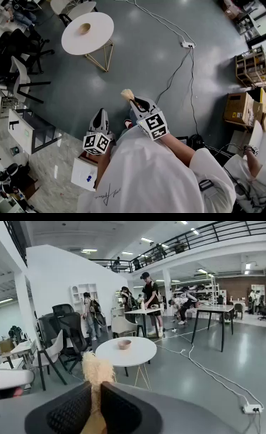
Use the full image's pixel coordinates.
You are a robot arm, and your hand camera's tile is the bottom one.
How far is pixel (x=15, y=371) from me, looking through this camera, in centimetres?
8.6 centimetres.
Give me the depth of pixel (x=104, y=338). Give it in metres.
3.135 metres.
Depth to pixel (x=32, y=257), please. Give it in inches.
84.4 inches.
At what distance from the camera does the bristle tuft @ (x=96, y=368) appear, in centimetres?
10.2 centimetres.
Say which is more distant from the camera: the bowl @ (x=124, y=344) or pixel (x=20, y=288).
Pixel (x=20, y=288).
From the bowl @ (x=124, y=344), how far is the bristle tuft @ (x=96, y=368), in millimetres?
793 millimetres.
